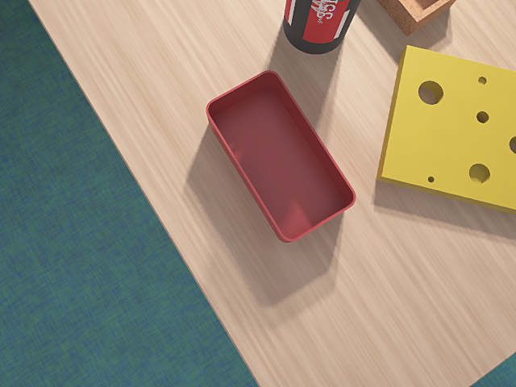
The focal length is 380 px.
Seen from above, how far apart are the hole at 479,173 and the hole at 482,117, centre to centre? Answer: around 6 cm
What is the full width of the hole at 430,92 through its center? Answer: around 3 cm
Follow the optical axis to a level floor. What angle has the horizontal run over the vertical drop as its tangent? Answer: around 10°
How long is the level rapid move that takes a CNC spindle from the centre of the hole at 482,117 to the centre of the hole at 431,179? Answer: around 9 cm
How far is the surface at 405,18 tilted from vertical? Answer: around 0°
